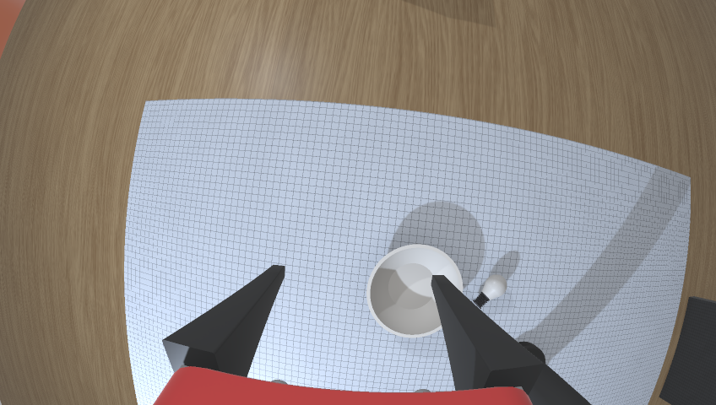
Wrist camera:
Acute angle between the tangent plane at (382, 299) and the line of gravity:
44°
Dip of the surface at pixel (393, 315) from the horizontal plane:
47°
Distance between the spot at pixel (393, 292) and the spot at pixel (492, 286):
5.1 inches
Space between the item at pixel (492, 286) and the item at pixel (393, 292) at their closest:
1.1 inches
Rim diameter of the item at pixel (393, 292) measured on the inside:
4.4 inches
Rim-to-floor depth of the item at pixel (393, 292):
1.3 inches
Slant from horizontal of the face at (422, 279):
0°
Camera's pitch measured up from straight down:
3°
